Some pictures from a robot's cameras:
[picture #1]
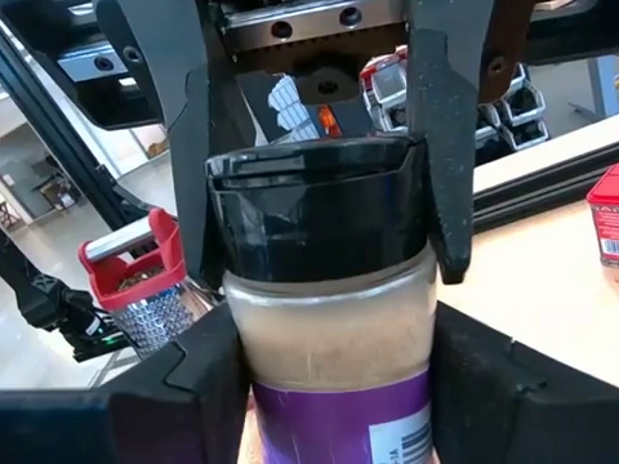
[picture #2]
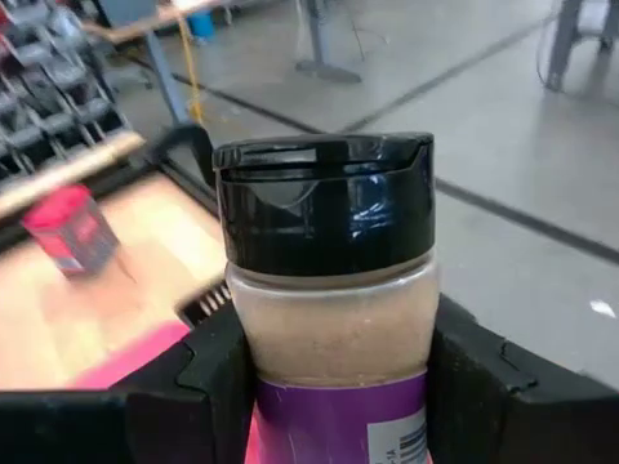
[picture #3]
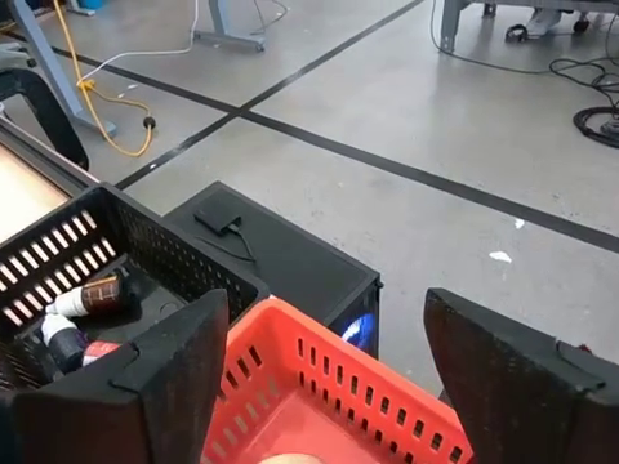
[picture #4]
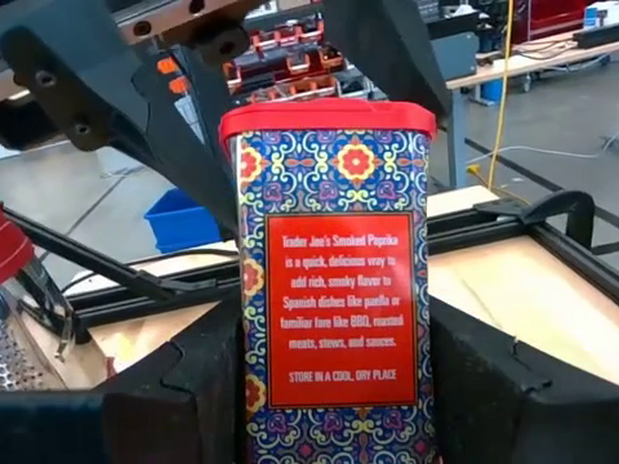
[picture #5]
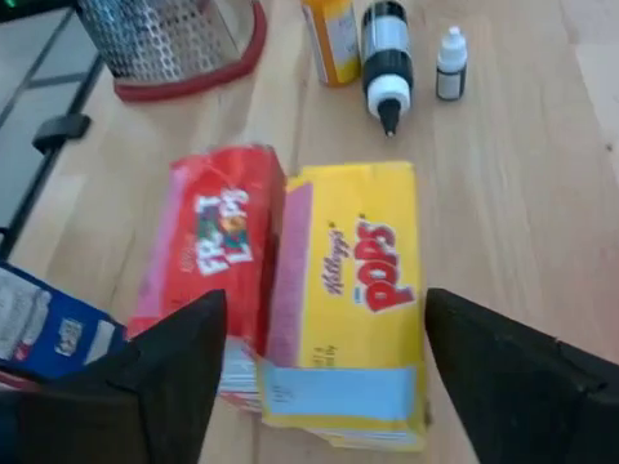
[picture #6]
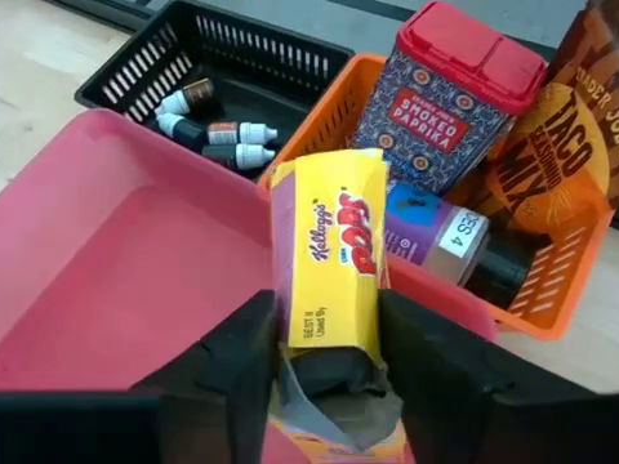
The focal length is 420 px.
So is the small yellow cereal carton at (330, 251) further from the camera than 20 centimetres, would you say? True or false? false
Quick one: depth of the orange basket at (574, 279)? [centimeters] The depth is 17.8 centimetres.
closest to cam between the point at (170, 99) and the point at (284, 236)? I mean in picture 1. The point at (284, 236) is the nearer one.
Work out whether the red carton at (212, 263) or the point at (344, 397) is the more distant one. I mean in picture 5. The red carton at (212, 263) is more distant.
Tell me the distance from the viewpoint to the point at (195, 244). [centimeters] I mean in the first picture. Close to 8.7 centimetres.
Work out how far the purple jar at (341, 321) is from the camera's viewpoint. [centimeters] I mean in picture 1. Approximately 7.2 centimetres.
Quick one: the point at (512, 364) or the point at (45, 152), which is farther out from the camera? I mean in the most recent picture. It's the point at (45, 152).
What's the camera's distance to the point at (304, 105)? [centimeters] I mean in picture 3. About 216.0 centimetres from the camera.
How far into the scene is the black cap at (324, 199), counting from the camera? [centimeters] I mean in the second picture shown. Depth: 6.7 centimetres.
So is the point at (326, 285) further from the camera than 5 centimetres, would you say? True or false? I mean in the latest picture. true
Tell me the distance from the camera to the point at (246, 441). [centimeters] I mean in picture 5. Depth: 20.8 centimetres.
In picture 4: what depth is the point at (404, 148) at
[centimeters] Roughly 8.5 centimetres from the viewpoint.
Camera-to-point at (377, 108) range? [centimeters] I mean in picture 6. 22.0 centimetres or so.
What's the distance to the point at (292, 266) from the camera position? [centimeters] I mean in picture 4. It's 8.1 centimetres away.
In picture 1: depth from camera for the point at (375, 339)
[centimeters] Looks like 7.3 centimetres.
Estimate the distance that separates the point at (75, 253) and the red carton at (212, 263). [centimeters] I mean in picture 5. The distance is about 23.3 centimetres.
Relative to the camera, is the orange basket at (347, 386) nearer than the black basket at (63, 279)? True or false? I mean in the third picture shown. true
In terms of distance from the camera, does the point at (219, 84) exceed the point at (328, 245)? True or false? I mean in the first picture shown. true
